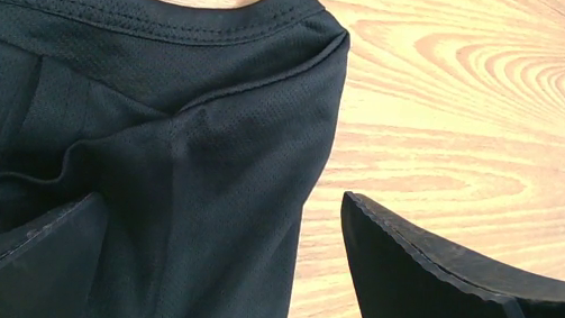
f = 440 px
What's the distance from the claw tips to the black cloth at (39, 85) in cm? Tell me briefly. I estimate 6.8 centimetres.
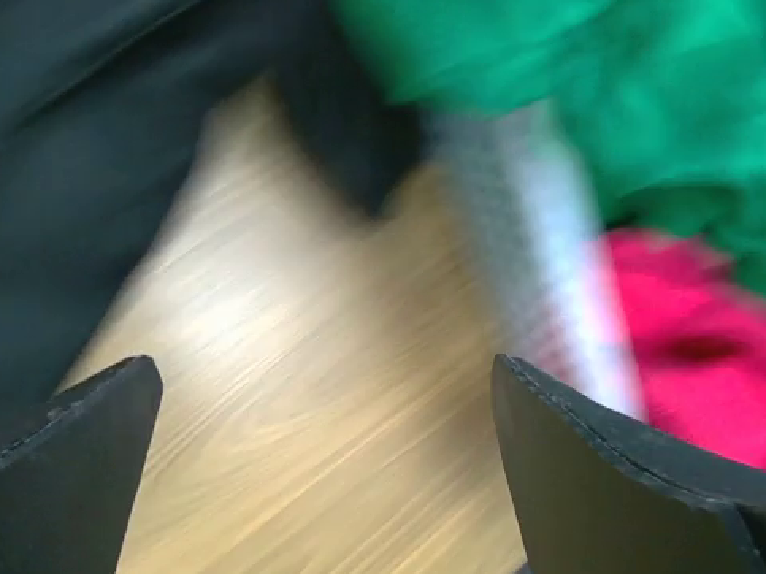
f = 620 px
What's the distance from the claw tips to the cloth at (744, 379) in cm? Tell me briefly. I estimate 18.7 centimetres.
